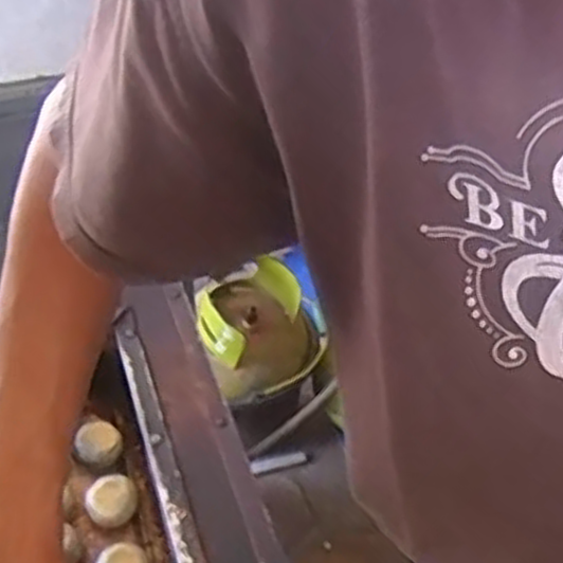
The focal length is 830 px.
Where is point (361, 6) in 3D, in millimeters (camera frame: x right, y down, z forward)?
(23, -81, 242)

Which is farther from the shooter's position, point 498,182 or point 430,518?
point 430,518

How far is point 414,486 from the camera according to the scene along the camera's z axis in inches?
14.66

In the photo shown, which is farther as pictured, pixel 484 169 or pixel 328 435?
pixel 328 435

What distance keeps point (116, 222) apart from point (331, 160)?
0.119 meters

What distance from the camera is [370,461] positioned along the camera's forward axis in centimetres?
37.8

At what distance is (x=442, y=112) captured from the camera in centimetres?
25.0

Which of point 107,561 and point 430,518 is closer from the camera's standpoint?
point 430,518

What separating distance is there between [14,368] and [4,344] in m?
0.015

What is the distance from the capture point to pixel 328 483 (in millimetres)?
1752

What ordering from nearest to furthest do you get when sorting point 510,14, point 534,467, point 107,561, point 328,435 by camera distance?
point 510,14 → point 534,467 → point 107,561 → point 328,435

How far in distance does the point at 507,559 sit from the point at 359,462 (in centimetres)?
7.7

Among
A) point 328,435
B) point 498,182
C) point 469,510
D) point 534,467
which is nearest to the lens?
point 498,182

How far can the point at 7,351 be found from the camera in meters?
0.476

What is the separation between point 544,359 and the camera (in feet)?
0.963

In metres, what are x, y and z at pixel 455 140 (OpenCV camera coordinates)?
(0.053, -0.043, 0.253)

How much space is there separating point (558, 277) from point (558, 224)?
22 millimetres

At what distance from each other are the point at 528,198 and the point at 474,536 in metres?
0.185

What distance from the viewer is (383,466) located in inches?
14.70

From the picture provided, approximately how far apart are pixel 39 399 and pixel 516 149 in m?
0.327

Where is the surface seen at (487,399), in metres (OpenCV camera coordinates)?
(0.080, 0.046, 0.321)

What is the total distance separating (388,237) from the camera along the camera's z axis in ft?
0.947

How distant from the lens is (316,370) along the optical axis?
1549mm
